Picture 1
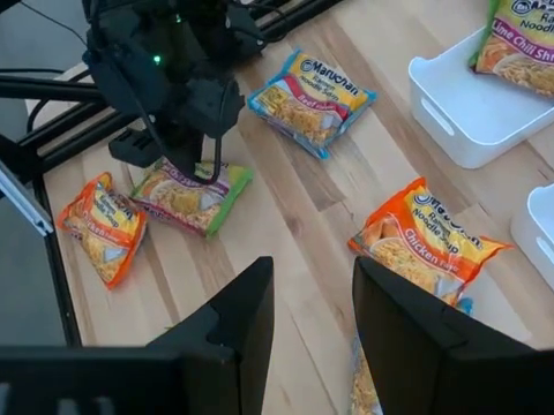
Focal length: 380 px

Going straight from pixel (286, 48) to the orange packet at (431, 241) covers 367 mm.
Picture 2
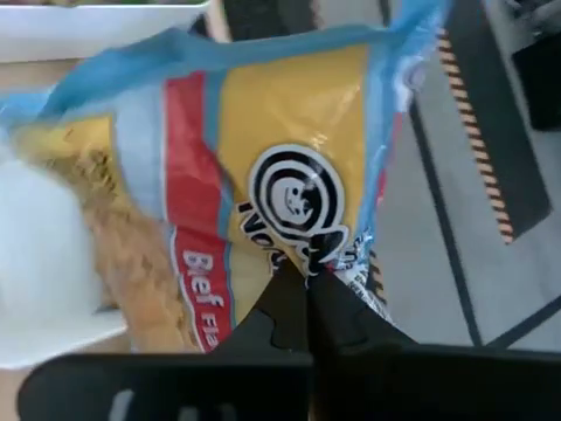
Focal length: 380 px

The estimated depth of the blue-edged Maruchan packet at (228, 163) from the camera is 92 mm.
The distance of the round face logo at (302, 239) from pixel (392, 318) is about 1597 mm.
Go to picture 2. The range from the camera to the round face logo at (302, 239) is 94 mm.
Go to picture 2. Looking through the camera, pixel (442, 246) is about 1762 mm away.
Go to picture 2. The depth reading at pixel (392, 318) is 1564 mm.
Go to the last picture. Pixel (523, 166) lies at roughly 2148 mm from the camera.
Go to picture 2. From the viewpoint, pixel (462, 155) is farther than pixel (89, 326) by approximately 1662 mm.
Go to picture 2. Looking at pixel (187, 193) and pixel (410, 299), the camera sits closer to pixel (187, 193).
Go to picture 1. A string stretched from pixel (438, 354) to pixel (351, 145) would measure 461 mm.
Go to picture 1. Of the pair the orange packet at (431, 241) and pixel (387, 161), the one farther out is pixel (387, 161).
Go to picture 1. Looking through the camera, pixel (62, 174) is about 601 mm away.
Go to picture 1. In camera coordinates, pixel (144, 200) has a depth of 517 mm.
